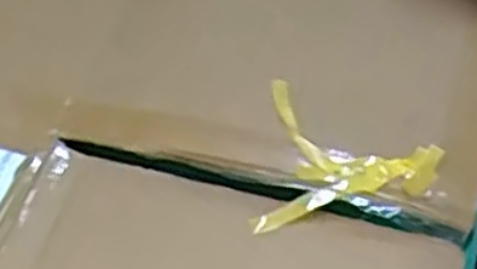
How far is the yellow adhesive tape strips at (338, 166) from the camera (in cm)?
41.0
